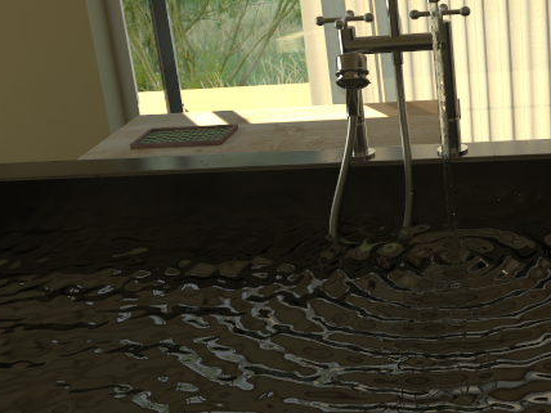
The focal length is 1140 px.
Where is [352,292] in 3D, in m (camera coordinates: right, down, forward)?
(0.12, 0.13, 1.71)

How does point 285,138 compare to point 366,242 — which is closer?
point 366,242

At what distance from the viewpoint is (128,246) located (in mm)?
2044

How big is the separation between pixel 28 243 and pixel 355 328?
78cm

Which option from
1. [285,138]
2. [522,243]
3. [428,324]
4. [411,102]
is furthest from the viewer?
[411,102]

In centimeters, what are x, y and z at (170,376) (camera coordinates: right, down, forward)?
(-14, 23, 155)

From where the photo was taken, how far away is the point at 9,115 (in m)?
4.65

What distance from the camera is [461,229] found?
190 cm

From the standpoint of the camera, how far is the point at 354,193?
198cm

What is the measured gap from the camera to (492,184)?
75.0 inches

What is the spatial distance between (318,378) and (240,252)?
1.64 feet

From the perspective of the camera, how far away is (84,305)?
1808mm

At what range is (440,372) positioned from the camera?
1432 mm

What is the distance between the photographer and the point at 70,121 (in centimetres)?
459

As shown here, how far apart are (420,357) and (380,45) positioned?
2.07ft

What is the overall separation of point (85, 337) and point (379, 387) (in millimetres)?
486

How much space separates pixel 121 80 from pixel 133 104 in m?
0.11

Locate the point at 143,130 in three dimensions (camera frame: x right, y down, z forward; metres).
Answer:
(-0.43, -0.25, 3.80)

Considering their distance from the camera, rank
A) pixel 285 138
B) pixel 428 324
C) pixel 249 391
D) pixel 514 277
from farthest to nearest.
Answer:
pixel 285 138 > pixel 514 277 > pixel 428 324 > pixel 249 391

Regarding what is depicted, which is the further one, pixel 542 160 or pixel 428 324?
pixel 542 160

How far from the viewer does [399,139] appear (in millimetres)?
3322

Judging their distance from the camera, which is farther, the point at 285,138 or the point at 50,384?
the point at 285,138

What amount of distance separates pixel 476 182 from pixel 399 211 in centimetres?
15
